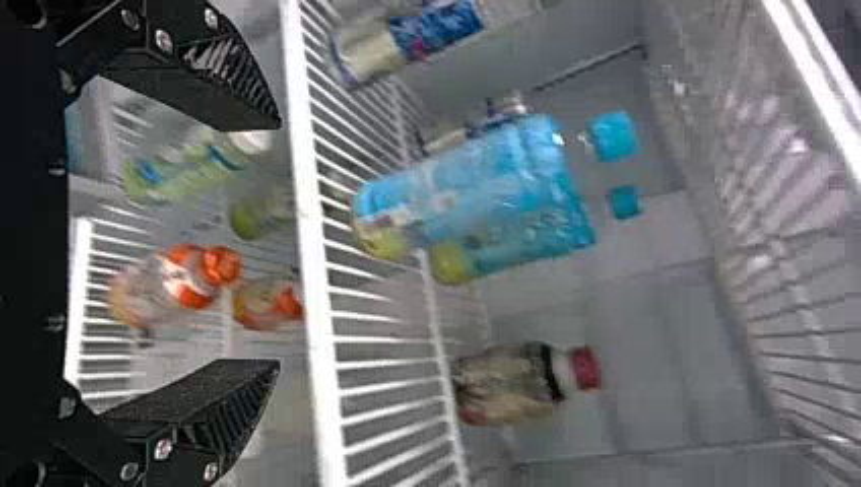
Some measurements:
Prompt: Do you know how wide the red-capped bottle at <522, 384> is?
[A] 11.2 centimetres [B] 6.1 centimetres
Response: B

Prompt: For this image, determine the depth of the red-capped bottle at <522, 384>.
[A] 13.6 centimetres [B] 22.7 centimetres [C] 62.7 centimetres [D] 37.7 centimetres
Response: D

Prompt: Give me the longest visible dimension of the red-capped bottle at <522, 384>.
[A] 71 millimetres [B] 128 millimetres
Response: B

